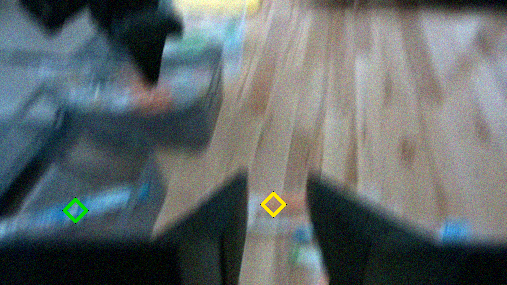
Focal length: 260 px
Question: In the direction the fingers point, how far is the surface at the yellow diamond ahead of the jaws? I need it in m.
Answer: 0.159 metres

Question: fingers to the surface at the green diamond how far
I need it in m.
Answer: 0.275 metres

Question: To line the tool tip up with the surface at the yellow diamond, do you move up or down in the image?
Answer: Down

